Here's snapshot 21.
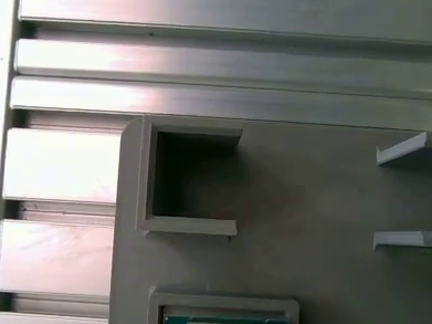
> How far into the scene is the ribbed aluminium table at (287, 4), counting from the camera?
20.2cm.
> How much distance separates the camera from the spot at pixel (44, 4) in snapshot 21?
19.8cm.
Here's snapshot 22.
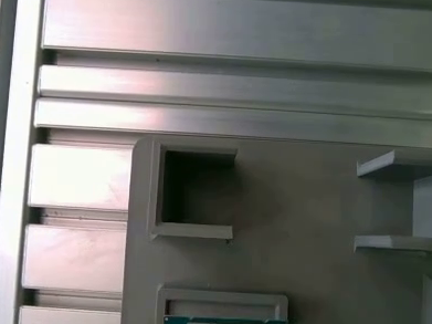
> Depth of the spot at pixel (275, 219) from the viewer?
20.7cm.
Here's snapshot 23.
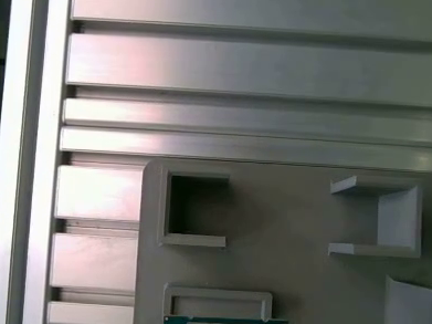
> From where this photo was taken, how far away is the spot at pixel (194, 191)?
24.9cm.
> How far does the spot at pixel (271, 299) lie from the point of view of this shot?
22.9cm.
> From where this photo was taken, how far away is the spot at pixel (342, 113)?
26.6cm.
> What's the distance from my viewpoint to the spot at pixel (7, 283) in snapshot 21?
17.9cm.
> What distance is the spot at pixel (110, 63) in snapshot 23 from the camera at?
26.6cm.
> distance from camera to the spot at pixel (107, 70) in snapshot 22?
22.3cm.
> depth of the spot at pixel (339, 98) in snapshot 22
22.4cm.
